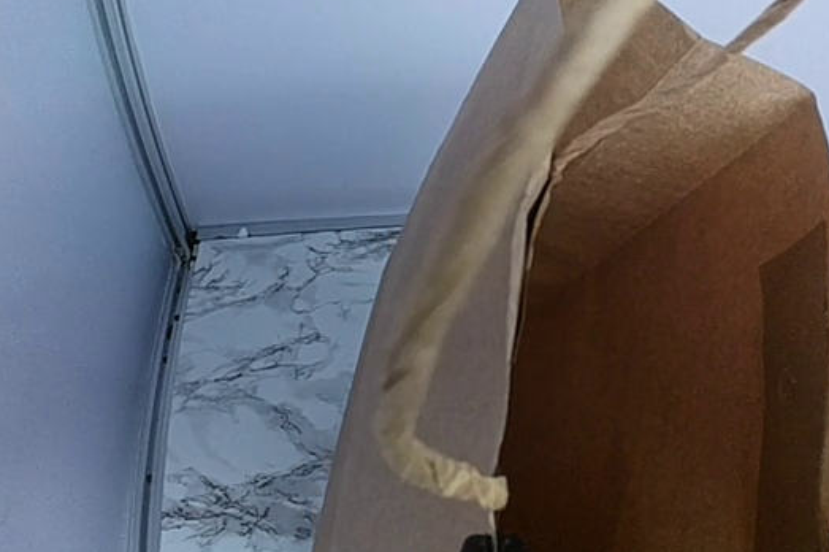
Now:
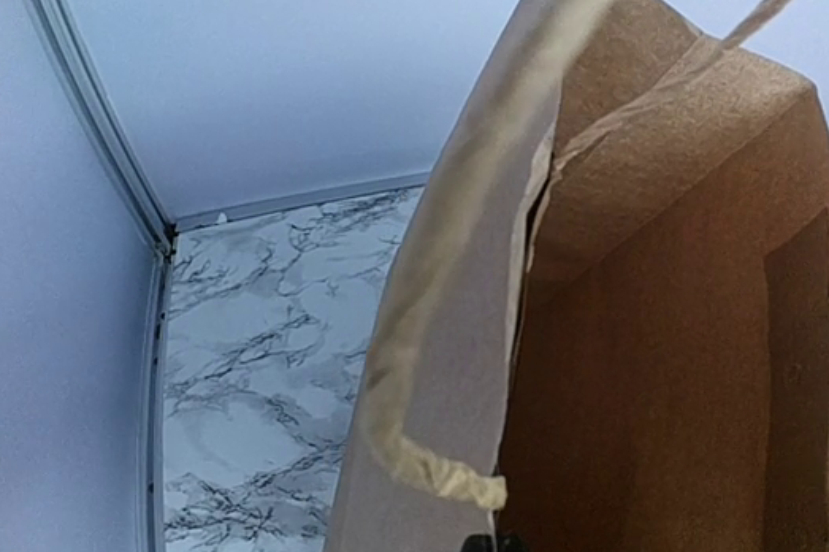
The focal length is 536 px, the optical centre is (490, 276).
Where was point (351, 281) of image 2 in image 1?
[362, 306]
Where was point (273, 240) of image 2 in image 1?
[291, 259]
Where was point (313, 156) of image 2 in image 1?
[336, 184]
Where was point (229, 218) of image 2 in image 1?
[249, 232]
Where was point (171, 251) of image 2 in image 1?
[191, 257]
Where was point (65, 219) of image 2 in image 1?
[100, 213]
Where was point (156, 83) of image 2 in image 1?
[199, 96]
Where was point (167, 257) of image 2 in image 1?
[185, 262]
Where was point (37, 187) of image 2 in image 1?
[78, 179]
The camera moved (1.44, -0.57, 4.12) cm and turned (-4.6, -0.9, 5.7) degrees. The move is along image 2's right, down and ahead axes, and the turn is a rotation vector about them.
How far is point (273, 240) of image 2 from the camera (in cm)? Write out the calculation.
Same point in image 1: (291, 259)
Lens distortion: too large to triangulate
Depth by eye ≈ 58.4 cm
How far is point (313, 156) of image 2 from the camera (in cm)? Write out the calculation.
Same point in image 1: (336, 184)
Lens distortion: too large to triangulate
Depth by eye ≈ 61.1 cm
